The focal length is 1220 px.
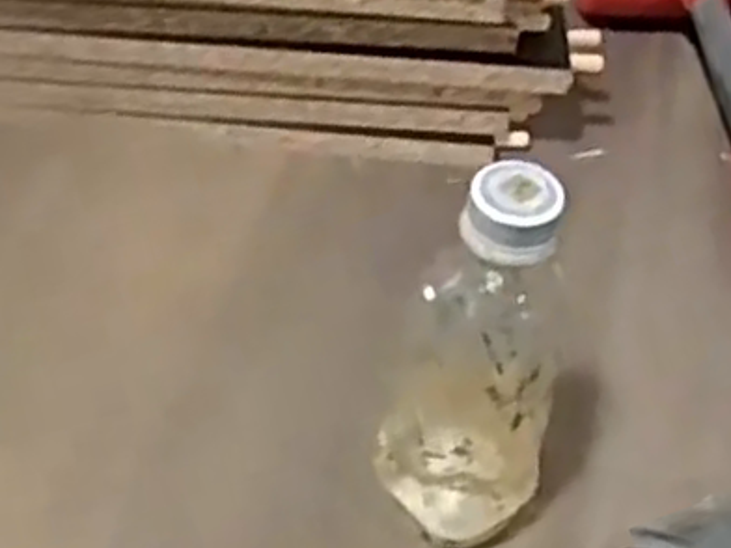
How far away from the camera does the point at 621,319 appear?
55.6cm

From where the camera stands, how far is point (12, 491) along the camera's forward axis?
473mm

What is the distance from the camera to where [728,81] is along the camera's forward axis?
645 millimetres

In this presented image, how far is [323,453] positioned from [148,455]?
0.236ft

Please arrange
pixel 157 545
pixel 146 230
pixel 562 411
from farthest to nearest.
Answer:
pixel 146 230, pixel 562 411, pixel 157 545

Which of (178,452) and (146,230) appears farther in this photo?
(146,230)

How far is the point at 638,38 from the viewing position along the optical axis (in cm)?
70.9

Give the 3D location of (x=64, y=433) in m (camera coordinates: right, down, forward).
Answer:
(-0.124, 0.066, 0.501)

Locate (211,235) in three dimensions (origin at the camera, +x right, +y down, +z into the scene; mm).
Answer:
(-76, -19, 600)

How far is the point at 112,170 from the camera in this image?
2.013 feet

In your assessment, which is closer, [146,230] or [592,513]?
[592,513]

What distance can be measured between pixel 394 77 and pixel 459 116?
0.04 meters

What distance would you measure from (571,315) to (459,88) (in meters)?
0.13

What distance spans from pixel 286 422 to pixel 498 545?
0.328 feet

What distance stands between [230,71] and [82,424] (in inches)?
7.72

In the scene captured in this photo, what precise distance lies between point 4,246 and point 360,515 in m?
0.23

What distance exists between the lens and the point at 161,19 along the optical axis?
588 mm

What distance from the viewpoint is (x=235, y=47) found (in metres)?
0.60

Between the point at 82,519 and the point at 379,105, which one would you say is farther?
the point at 379,105

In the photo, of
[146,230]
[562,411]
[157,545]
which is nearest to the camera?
[157,545]

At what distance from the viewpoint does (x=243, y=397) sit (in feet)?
1.69

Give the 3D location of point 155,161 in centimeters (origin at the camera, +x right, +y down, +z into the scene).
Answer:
(-10.7, -5.7, 62.0)

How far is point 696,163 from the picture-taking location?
636 millimetres
